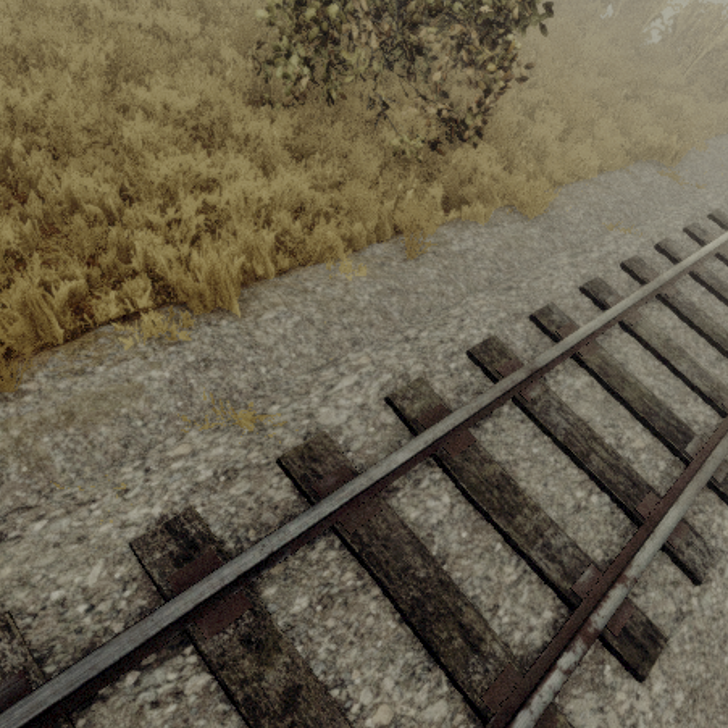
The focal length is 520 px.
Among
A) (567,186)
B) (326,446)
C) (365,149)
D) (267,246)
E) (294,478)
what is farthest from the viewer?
(567,186)

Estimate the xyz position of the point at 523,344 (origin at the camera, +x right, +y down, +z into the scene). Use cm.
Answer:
(149, -15, 494)

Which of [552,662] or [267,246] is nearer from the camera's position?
[552,662]

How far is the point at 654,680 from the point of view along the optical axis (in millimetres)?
3154

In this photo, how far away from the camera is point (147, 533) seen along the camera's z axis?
106 inches

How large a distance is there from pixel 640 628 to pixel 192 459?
10.3ft

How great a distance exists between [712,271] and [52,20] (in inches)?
343

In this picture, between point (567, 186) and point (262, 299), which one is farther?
point (567, 186)

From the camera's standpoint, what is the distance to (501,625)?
3074 mm

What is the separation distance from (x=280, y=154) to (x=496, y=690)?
5.74m

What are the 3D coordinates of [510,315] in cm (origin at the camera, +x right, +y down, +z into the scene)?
(142, -44, 517)

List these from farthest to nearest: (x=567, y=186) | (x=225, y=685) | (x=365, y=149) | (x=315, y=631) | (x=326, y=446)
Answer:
(x=567, y=186) > (x=365, y=149) > (x=326, y=446) > (x=315, y=631) > (x=225, y=685)

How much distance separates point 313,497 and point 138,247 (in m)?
2.86

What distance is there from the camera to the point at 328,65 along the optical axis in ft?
21.9

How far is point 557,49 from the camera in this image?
40.0ft

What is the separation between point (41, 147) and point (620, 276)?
6.42 metres

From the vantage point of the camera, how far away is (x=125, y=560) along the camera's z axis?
2618mm

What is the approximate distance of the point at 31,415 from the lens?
124 inches

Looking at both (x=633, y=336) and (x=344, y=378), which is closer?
(x=344, y=378)

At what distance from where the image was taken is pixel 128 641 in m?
2.20

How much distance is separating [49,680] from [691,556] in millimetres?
4254

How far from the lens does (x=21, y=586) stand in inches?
94.4

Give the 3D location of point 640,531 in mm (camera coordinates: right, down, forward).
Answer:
(2067, 1275, 3823)
